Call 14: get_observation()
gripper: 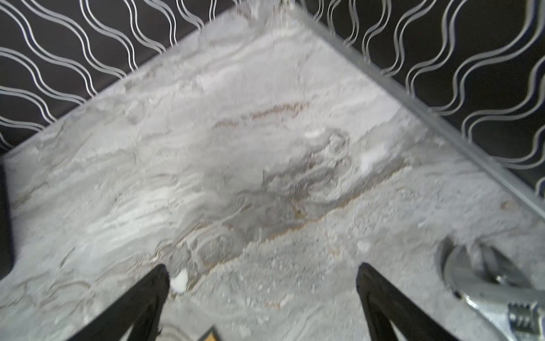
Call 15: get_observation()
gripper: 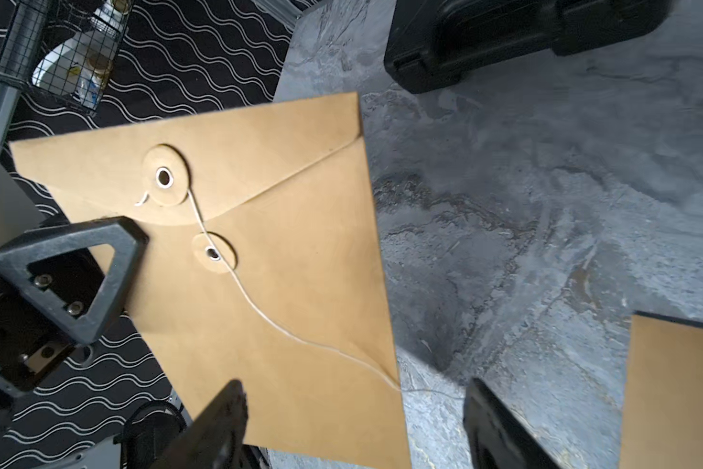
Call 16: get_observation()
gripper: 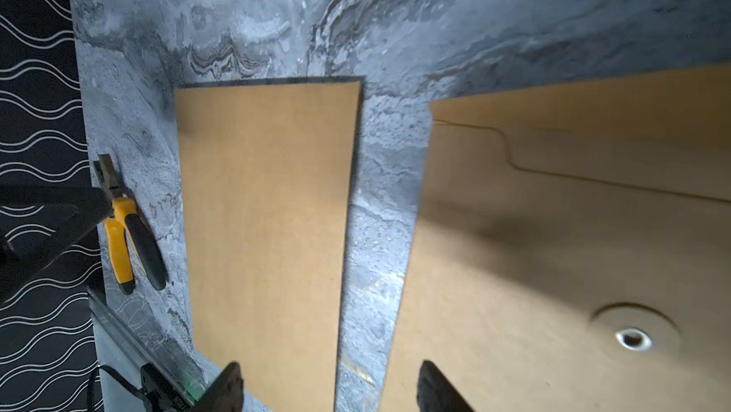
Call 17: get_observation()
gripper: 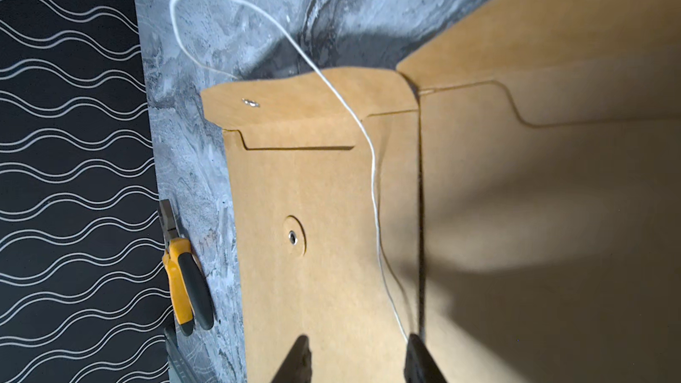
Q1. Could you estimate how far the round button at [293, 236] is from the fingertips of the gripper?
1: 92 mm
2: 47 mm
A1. 1

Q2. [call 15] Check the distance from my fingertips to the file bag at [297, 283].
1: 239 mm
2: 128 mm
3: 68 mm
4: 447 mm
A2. 3

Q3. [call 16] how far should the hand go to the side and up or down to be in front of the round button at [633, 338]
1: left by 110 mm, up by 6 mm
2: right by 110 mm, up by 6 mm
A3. 2

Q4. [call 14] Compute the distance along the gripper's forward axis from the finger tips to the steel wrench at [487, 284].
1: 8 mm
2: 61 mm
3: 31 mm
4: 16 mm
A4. 3

